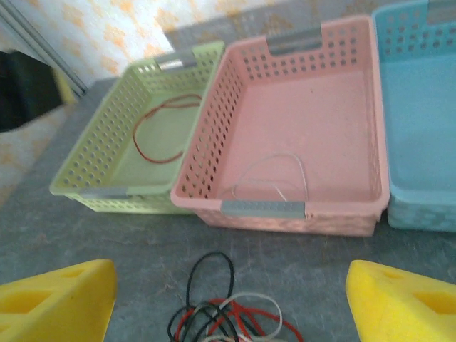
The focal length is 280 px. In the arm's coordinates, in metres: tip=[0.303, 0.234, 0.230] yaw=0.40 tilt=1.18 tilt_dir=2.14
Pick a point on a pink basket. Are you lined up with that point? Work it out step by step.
Pink basket: pixel (206, 135)
Spot straight below the gripper: below the image
Error right in the image ≈ -0.090 m
Error up in the image ≈ 0.237 m
Image right, in the arm's axes = (cos(yaw), sin(yaw)) = (cos(0.40), sin(0.40)) = (0.921, 0.389)
Image up, in the arm's axes = (-sin(yaw), cos(yaw)) = (-0.389, 0.921)
Move = error right * image right + error up * image up = -0.090 * (0.921, 0.389) + 0.237 * (-0.389, 0.921) = (-0.175, 0.183) m
Goal = tip + move = (0.303, 0.234) + (-0.175, 0.183) = (0.128, 0.417) m
Distance to move = sqrt((-0.175)^2 + 0.183^2) = 0.253 m
Lined up (within 0.02 m)? 0.253 >= 0.02, so no
